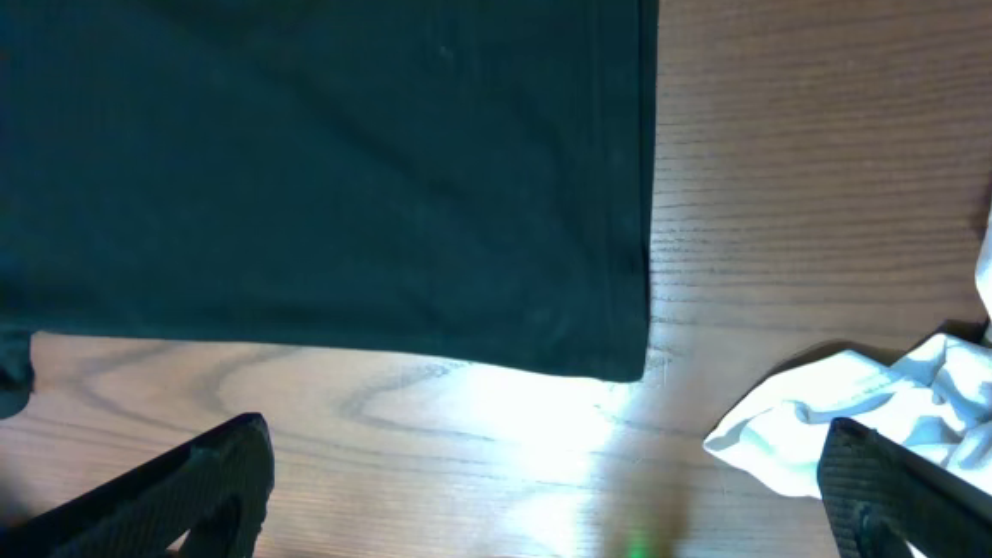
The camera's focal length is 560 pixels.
Operator: What's the lateral misalignment of the cloth near [989, 404] relative to the jaws?
Robot: right by 18.2 cm
Operator: What's the lateral misalignment of the dark fabric near [326, 148] relative to the jaws?
Robot: left by 9.9 cm
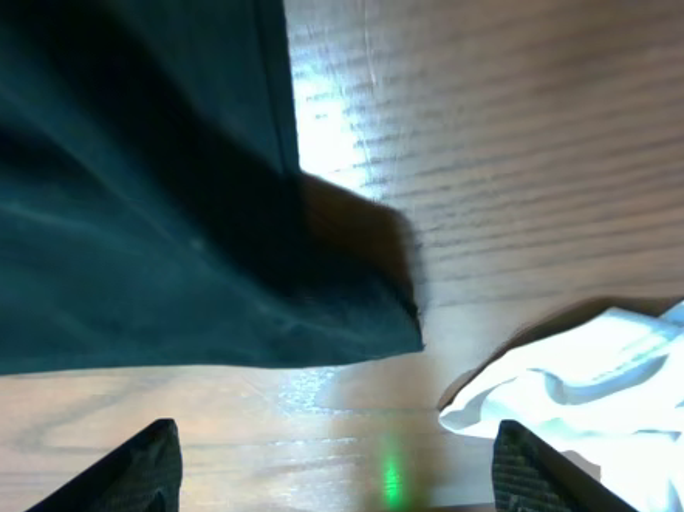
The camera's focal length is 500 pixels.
Operator: What's the lateral misalignment of the cloth near [683, 395] relative to the jaws?
Robot: right by 12.0 cm
Operator: What's the lateral misalignment of the dark fabric near [78, 237] relative to the jaws?
Robot: left by 7.5 cm
